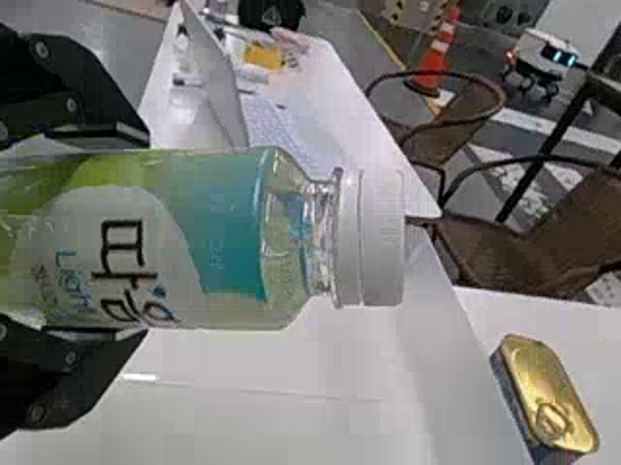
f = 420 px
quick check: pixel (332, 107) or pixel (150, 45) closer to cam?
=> pixel (332, 107)
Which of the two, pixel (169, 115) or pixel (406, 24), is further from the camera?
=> pixel (406, 24)
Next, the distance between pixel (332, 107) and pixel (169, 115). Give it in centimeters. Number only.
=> 45.3
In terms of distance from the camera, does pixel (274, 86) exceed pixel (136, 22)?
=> No
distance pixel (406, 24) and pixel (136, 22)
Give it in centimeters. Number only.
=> 506.5
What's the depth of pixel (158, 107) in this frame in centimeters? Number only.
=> 86.9
